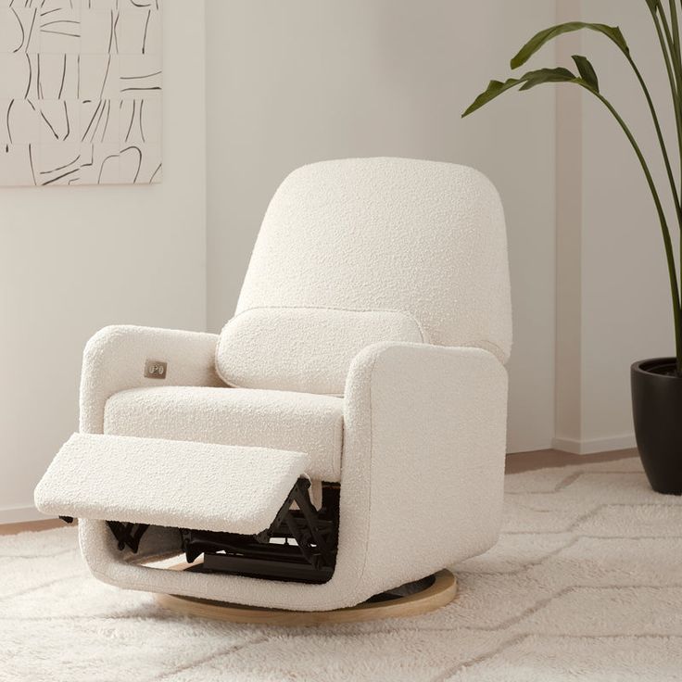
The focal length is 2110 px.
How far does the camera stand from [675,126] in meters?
7.61

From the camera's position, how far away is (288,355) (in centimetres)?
423

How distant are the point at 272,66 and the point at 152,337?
233cm

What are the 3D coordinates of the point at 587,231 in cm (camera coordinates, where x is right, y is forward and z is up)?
(84, 719, 37)

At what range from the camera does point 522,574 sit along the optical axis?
174 inches

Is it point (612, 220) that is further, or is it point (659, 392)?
point (612, 220)

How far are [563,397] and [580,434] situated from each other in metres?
0.18

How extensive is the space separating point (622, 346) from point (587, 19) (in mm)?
1148

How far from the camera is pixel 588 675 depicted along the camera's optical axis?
332cm

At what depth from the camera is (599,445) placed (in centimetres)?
734

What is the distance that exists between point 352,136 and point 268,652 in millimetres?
3286

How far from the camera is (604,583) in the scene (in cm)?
431

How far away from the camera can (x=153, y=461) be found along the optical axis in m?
3.55

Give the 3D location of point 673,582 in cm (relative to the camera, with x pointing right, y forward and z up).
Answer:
(68, 432, -49)

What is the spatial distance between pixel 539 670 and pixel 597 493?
2.60m

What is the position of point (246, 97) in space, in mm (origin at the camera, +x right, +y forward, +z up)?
(-277, 6210, 716)

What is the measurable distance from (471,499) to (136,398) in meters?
0.71

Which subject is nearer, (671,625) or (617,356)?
(671,625)

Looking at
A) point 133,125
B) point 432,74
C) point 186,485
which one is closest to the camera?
point 186,485

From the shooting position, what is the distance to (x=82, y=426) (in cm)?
389

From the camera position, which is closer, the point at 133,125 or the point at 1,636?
the point at 1,636

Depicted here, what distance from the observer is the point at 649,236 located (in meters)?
7.48

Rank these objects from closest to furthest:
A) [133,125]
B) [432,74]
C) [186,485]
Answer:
[186,485]
[133,125]
[432,74]
